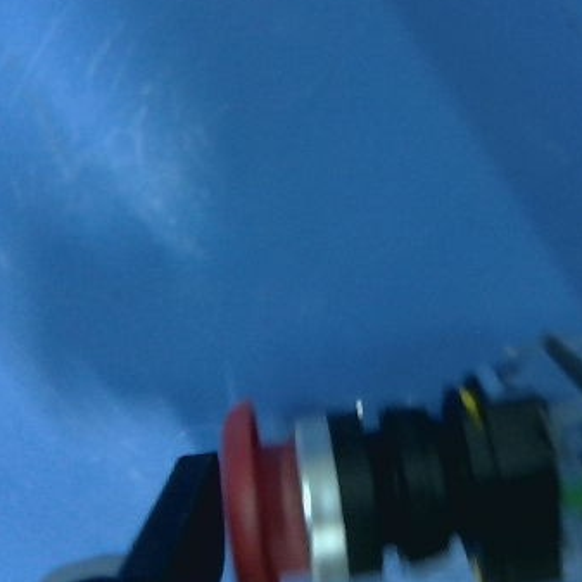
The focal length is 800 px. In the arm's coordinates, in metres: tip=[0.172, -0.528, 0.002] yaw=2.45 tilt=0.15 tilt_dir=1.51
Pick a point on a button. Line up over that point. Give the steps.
Button: pixel (455, 510)
Where the gripper would land: (450, 471)
Error right in the picture ~ -0.003 m
Error up in the picture ~ 0.012 m (measured in the arm's xy plane; from this camera angle, the point appears below the landing spot)
Picture right, in the arm's axes = (cos(yaw), sin(yaw)) = (cos(2.45), sin(2.45)) = (-0.770, 0.638)
Picture up, in the arm's axes = (-sin(yaw), cos(yaw)) = (-0.638, -0.770)
Move = error right * picture right + error up * picture up = -0.003 * (-0.770, 0.638) + 0.012 * (-0.638, -0.770) = (-0.005, -0.011) m
Goal = tip + move = (0.172, -0.528) + (-0.005, -0.011) = (0.167, -0.539) m
Distance to move = sqrt((-0.005)**2 + (-0.011)**2) = 0.012 m
Lined up already (within 0.02 m)? 0.012 < 0.02, so yes
